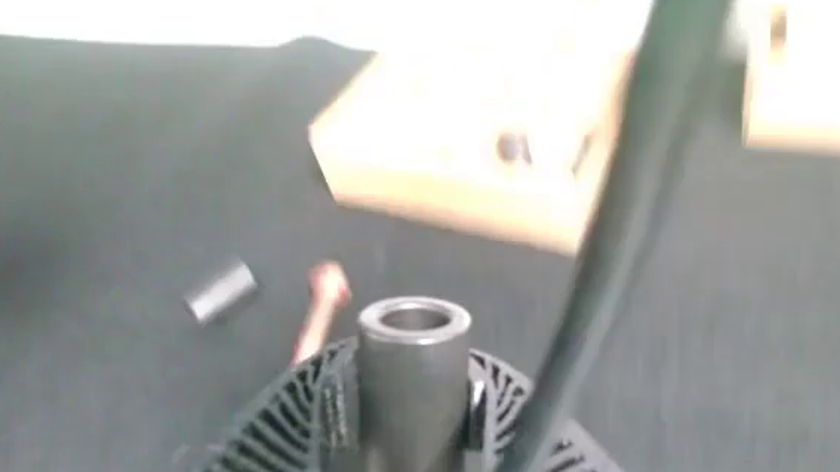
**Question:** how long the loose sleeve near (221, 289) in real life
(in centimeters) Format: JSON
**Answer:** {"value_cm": 3.7}

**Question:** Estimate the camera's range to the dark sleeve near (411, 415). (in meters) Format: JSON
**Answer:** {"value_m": 0.111}

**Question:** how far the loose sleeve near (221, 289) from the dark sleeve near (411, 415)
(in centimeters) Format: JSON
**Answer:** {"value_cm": 27.5}

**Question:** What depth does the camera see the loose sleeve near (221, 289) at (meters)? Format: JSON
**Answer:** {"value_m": 0.359}

